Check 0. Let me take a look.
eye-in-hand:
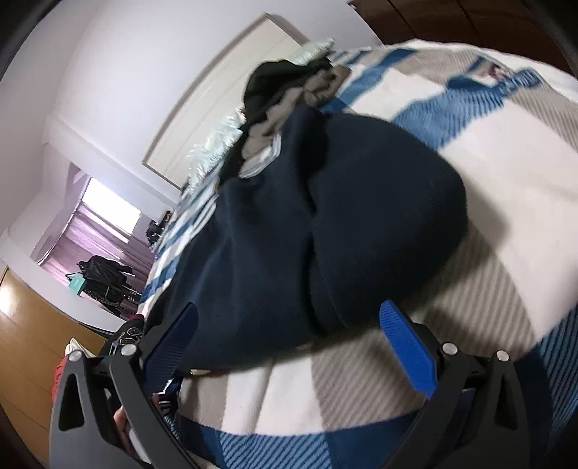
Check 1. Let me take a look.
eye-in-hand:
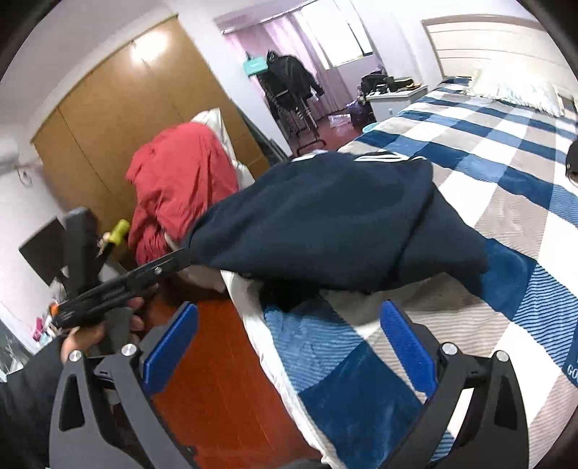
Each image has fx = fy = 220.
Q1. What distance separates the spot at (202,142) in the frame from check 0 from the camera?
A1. 1708 millimetres

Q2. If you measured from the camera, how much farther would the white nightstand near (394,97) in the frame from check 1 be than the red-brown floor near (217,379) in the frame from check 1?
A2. 503 millimetres

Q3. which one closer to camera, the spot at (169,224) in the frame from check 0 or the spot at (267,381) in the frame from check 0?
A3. The spot at (267,381) in the frame from check 0

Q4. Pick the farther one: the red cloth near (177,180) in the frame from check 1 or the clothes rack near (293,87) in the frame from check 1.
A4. The clothes rack

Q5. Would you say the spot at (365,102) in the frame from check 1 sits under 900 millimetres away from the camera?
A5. No

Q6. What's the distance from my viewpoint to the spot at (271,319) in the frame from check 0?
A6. 143 millimetres

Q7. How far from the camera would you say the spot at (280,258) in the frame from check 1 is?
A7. 296 millimetres

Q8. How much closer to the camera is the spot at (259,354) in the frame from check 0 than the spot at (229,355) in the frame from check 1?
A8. 798 millimetres

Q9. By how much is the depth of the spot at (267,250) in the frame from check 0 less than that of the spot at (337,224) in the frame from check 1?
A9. 120 millimetres

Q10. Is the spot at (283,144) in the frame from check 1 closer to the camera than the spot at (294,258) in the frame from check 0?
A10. No

